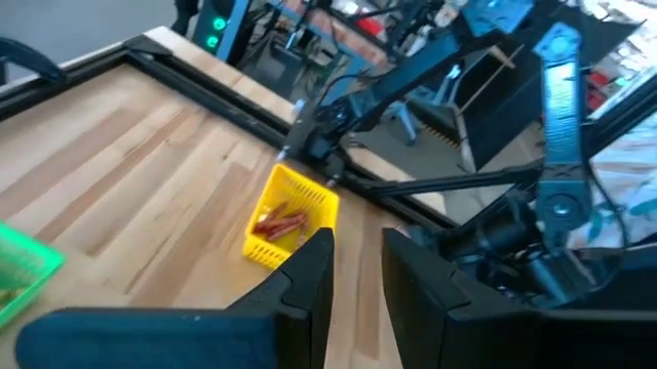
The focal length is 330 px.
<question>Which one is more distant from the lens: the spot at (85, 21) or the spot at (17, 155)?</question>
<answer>the spot at (85, 21)</answer>
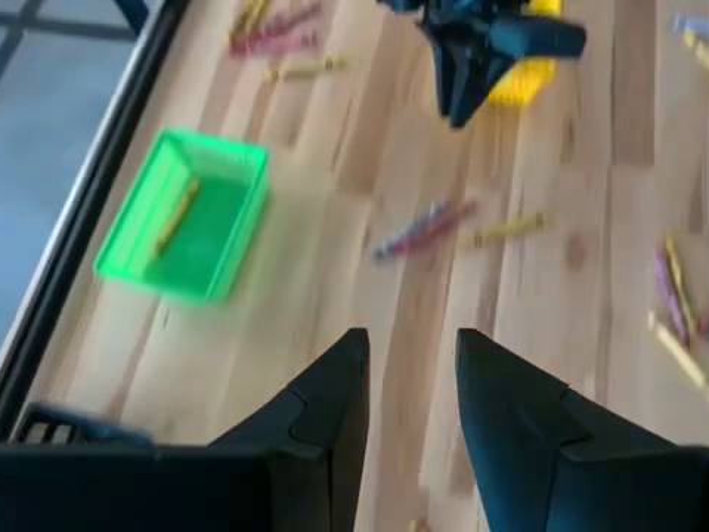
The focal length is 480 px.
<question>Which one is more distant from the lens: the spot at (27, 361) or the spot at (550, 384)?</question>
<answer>the spot at (27, 361)</answer>
